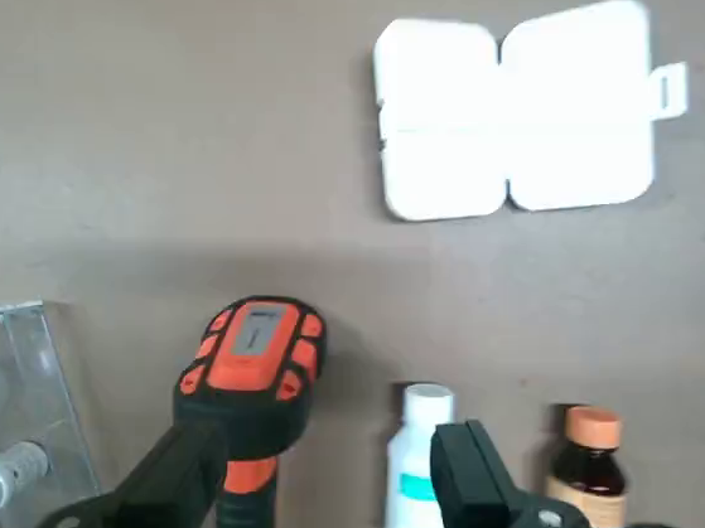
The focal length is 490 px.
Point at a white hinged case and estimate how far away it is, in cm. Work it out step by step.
Position in the image: (540, 117)
Edges: (379, 122), (686, 95)
Span in pixels = √((686 - 379)² + (122 - 95)²) = 308 px
True span ≈ 16.3 cm
Distance = focal length · true span / span in pixels = 490 · 16.3 / 308 = 25.9 cm
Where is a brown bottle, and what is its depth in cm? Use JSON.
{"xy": [585, 479], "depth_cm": 28.2}
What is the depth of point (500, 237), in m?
0.305
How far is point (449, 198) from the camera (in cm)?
28.0
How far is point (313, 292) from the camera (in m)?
0.313
